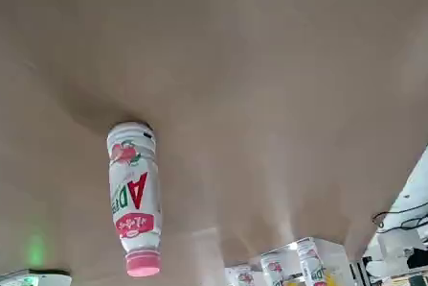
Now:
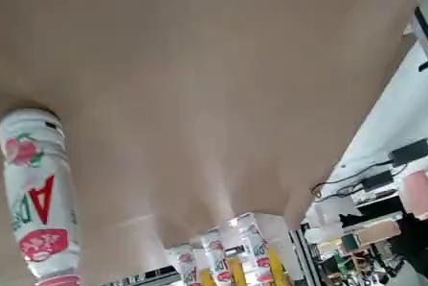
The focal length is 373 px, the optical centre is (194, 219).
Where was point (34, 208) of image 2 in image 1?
[130, 196]
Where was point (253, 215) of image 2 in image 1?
[312, 240]
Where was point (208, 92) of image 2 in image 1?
[275, 115]
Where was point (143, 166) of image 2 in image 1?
[214, 179]
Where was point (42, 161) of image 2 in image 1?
[139, 162]
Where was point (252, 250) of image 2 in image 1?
[309, 273]
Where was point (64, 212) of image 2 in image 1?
[152, 202]
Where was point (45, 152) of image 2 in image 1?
[142, 155]
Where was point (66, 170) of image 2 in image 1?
[156, 171]
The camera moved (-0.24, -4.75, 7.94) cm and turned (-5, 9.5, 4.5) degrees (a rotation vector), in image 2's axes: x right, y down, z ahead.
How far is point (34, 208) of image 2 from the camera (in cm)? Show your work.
Match in image 1: (130, 196)
Lens distortion: small
Without the rotation = (130, 196) rotated by (5, -9.5, -4.5) degrees = (60, 169)
Disparity in y = 169 - 208 = -39 px
Pixels from centre = 169 - 219 = -50 px
Depth = (focal length * move down - pixels from centre * move ahead) / disparity = (373 * (-4.75) - (-50) * 7.94) / (-39) = (-1771.75 - (-397)) / (-39) = -1374.75 / (-39) = 35.2 cm
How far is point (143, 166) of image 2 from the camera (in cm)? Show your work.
Match in image 1: (214, 179)
Lens distortion: small
Without the rotation = (214, 179) rotated by (5, -9.5, -4.5) degrees = (147, 146)
Disparity in y = 146 - 166 = -20 px
Pixels from centre = 146 - 219 = -73 px
Depth = (focal length * move down - pixels from centre * move ahead) / disparity = (373 * (-4.75) - (-73) * 7.94) / (-20) = (-1771.75 - (-579.62)) / (-20) = -1192.13 / (-20) = 59.6 cm
